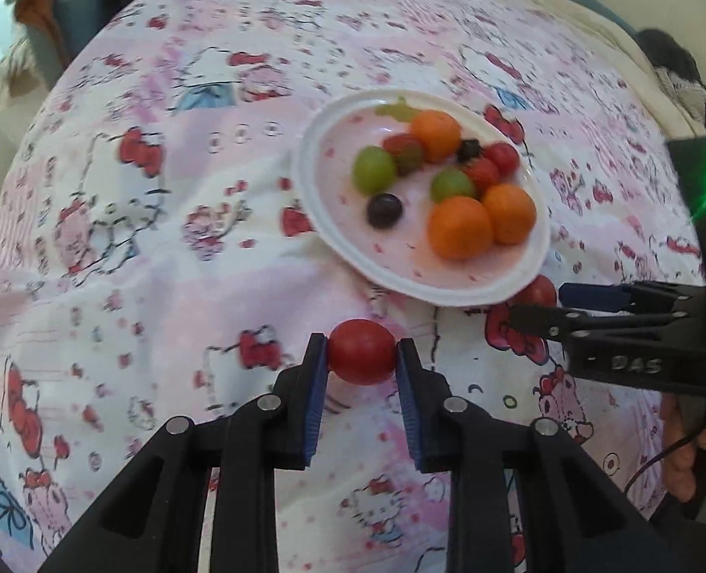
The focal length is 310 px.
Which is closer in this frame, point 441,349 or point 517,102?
point 441,349

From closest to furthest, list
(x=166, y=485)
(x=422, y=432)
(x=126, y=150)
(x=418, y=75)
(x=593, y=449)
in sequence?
(x=166, y=485), (x=422, y=432), (x=593, y=449), (x=126, y=150), (x=418, y=75)

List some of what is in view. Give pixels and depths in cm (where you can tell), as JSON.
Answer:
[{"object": "pink Hello Kitty cloth", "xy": [160, 258], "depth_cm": 15.4}, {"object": "chair", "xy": [56, 14]}, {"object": "white plate", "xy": [351, 235]}, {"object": "red tomato", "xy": [362, 360], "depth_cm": 12.3}]

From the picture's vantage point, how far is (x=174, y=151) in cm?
18.0

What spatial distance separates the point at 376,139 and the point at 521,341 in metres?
0.190

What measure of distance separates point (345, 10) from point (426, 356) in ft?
1.525

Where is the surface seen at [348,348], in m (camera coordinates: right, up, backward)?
(-0.002, -0.025, -0.124)

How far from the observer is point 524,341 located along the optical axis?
0.602ft

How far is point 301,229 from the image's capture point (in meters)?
0.183

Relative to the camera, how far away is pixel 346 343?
12.4 cm

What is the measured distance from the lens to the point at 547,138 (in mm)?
253

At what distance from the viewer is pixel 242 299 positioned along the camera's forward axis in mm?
153

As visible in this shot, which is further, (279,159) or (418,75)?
(418,75)

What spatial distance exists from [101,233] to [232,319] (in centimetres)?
12.3

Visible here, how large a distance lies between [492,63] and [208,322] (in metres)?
0.435

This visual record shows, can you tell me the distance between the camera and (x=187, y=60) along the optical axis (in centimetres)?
21.6

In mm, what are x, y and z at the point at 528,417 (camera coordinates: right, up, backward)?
(105, -81, -152)

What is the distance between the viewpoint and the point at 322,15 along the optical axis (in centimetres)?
29.7
